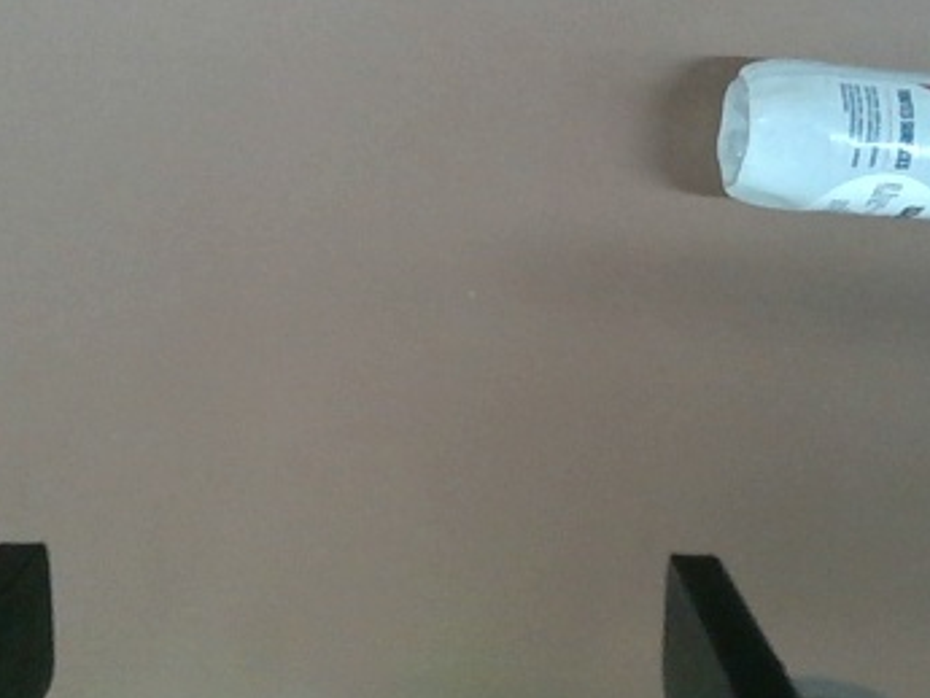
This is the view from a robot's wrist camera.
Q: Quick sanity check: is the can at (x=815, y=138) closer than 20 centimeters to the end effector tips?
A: Nope
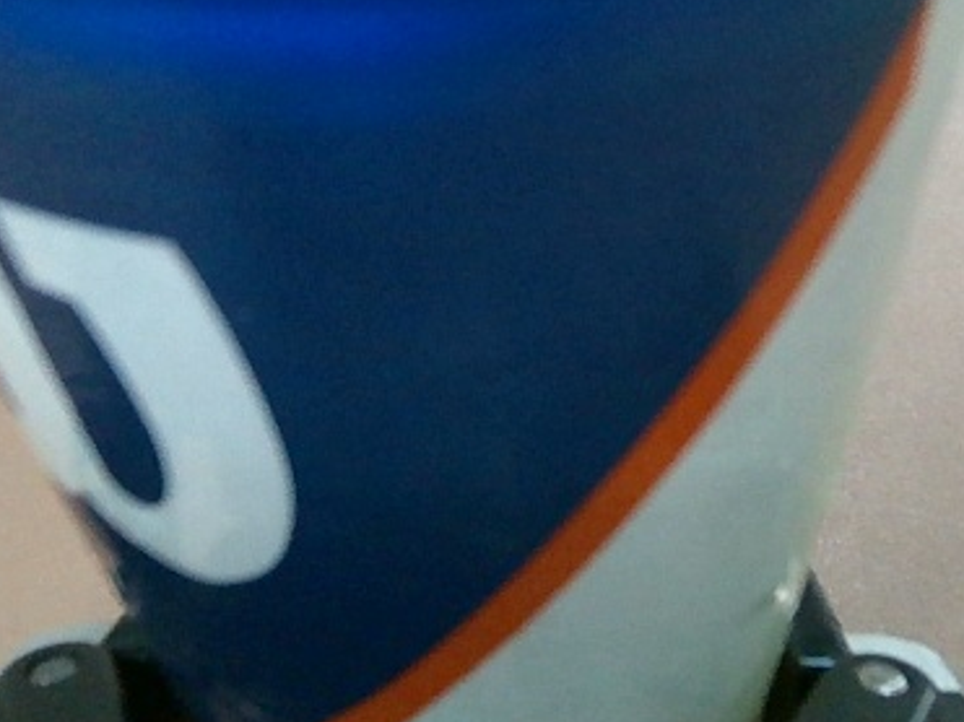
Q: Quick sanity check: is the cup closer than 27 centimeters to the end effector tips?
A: Yep
